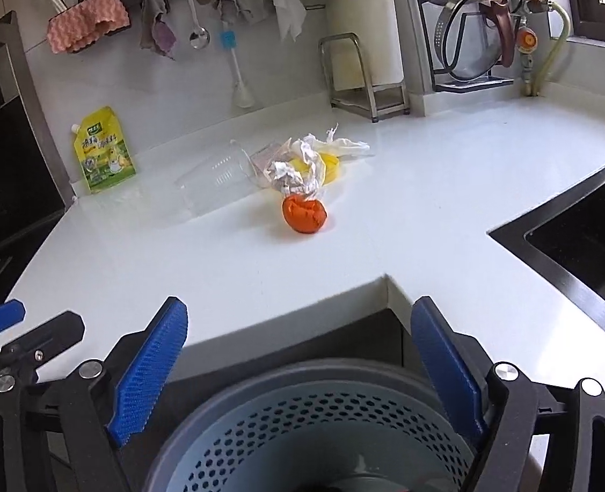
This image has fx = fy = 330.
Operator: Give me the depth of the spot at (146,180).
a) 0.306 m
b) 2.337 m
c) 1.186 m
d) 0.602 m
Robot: d
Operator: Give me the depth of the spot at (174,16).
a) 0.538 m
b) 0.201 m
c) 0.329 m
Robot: a
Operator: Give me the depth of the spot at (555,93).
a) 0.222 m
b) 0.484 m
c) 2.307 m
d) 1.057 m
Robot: b
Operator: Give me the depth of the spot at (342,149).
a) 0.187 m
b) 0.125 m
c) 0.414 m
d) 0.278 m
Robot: c
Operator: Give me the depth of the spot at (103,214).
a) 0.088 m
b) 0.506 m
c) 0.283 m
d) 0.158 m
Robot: b
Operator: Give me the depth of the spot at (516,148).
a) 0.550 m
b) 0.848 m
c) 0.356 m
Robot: c
